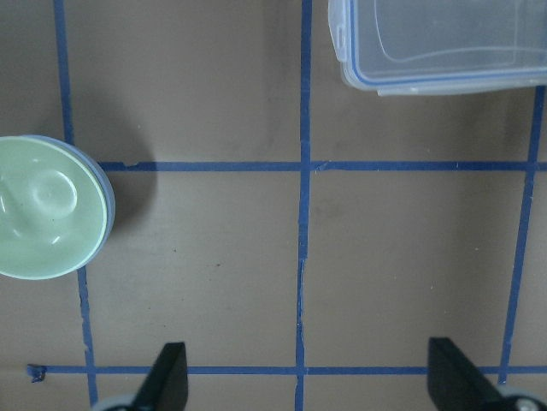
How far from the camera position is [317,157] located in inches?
16.39

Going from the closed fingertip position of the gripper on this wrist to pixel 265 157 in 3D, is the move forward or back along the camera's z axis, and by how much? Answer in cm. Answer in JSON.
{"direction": "forward", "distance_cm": 25.7}

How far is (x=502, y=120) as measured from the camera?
1.335 feet

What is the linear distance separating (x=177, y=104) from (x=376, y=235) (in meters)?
0.25

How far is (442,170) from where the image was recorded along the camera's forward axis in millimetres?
417

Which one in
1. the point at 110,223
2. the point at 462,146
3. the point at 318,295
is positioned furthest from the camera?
the point at 318,295

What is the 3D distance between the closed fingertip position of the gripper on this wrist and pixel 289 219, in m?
0.27

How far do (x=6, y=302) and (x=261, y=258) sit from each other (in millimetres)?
301

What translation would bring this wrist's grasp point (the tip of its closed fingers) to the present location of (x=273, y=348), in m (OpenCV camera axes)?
(-0.013, 0.108, 0.301)

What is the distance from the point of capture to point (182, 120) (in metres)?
0.41

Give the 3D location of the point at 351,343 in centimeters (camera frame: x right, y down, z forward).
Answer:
(8.8, 15.9, 45.8)

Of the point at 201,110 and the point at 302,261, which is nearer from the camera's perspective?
the point at 201,110

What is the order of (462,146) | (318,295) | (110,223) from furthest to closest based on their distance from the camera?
(318,295) > (462,146) > (110,223)

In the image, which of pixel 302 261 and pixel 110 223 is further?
pixel 302 261

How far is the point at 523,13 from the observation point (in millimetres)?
361

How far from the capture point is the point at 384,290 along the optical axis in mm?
444

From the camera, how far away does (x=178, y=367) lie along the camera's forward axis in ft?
0.44

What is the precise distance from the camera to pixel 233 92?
404mm

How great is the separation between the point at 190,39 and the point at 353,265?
0.29 metres

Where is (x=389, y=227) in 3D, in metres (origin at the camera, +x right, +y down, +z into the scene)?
(0.123, 0.023, 0.429)

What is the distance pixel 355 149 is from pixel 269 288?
0.18 metres

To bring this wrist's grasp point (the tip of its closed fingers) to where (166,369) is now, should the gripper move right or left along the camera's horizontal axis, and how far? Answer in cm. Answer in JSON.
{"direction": "left", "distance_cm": 4.6}

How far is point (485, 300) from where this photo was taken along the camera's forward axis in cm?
44.6

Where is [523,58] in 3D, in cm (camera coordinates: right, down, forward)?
(22.5, -13.3, 35.8)

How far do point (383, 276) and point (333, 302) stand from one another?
0.06 meters

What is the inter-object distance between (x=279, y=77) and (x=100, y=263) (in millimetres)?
282

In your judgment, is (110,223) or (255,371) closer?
(110,223)
